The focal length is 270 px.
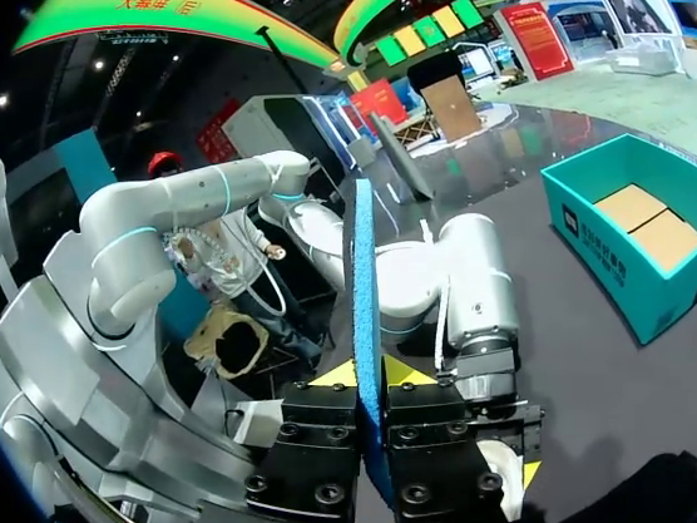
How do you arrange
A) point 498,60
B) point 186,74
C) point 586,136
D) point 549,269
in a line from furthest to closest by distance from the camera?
point 186,74, point 498,60, point 586,136, point 549,269

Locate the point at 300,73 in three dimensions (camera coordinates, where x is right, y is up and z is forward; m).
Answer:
(-1.425, 5.046, 5.801)

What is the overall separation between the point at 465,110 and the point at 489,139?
78.9 centimetres

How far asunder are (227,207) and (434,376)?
0.465 m

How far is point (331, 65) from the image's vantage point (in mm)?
5893

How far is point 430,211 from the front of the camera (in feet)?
9.111

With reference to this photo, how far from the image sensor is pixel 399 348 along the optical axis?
0.503 m

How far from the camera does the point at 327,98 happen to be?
618.6 cm

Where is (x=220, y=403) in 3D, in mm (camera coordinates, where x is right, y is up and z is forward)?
(-570, -606, 937)

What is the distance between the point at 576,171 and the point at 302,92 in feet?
24.026

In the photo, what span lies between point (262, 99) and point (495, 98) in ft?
17.030

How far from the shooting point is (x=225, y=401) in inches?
37.79

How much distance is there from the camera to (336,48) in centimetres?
560.5

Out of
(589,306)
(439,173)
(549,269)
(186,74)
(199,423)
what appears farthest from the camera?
(186,74)

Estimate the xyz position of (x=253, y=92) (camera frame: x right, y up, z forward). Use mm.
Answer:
(-2657, 4517, 5797)

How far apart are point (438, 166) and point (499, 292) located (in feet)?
13.222

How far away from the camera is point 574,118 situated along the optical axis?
7.542ft

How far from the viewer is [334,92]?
625.8cm

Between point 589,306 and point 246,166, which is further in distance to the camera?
point 246,166

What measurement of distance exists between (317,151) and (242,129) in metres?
1.745

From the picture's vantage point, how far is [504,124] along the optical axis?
3550mm

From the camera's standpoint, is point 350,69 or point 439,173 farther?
point 350,69

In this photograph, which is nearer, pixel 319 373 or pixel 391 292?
pixel 391 292
